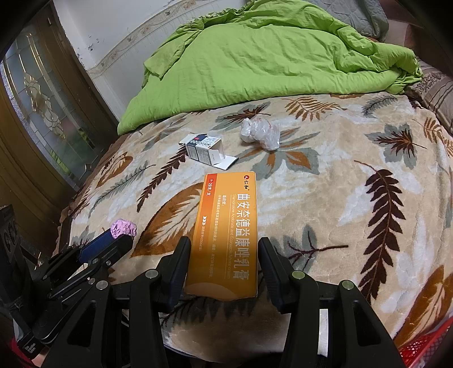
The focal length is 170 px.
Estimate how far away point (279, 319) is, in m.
0.120
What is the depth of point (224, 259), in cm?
10.8
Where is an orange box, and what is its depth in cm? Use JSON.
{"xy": [222, 262], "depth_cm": 10.7}
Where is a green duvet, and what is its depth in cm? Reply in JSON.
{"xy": [265, 49], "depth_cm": 41.8}
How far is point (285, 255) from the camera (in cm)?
15.5
